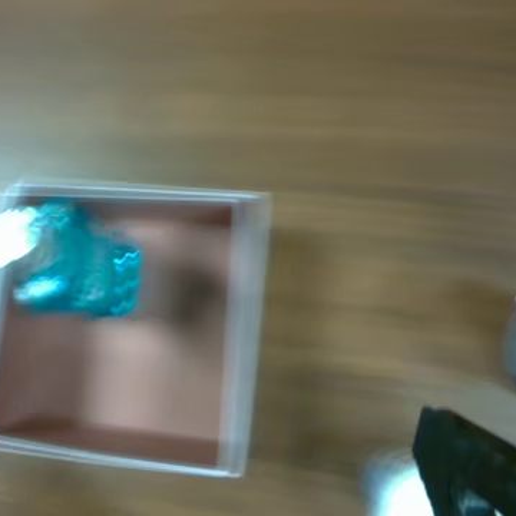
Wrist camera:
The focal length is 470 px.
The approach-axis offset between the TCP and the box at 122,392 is 25 centimetres.
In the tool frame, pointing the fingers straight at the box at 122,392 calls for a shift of 8 centimetres left and 21 centimetres down.
